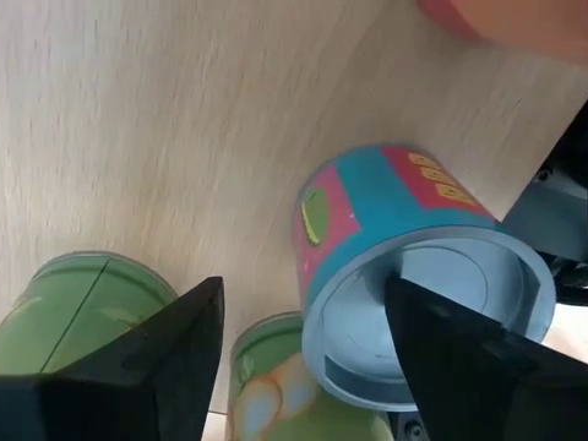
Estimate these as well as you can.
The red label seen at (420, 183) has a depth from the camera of 109 millimetres.
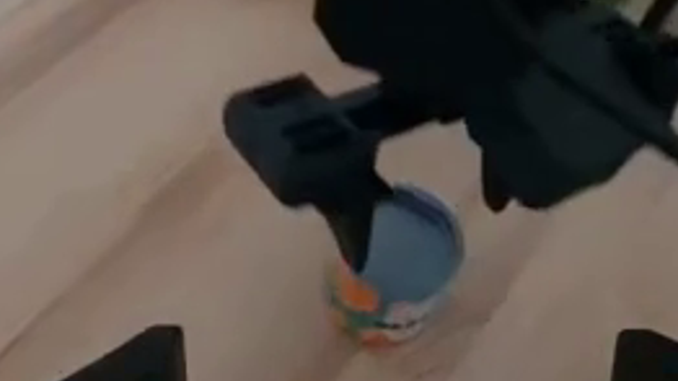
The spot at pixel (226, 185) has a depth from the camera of 486 millimetres.
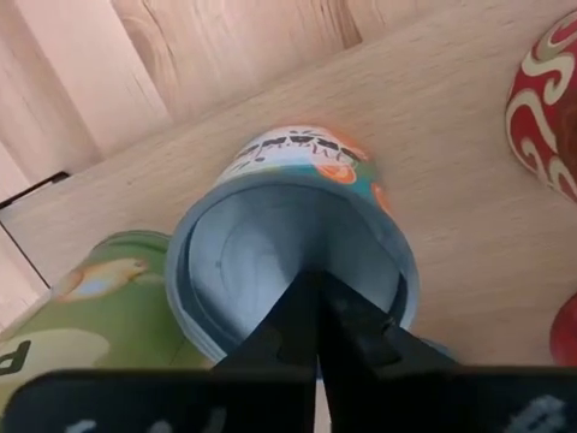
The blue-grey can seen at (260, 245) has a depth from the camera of 104 millimetres.
